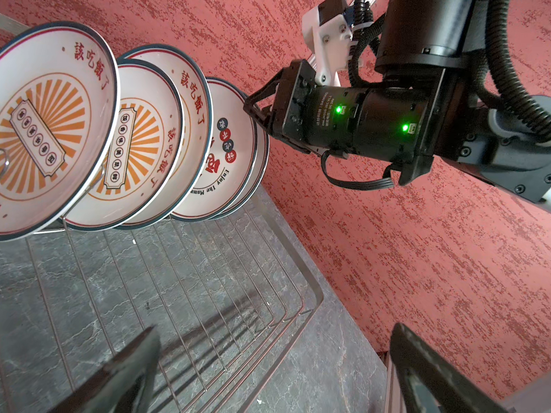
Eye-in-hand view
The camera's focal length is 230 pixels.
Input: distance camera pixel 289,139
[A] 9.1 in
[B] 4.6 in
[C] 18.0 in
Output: A
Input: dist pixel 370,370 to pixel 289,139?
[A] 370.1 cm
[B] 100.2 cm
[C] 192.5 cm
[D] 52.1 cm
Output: D
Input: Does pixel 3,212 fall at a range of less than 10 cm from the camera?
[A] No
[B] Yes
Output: A
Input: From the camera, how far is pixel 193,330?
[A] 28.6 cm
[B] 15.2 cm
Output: A
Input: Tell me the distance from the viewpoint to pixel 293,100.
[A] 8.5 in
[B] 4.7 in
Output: A
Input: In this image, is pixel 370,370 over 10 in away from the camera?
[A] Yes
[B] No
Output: A
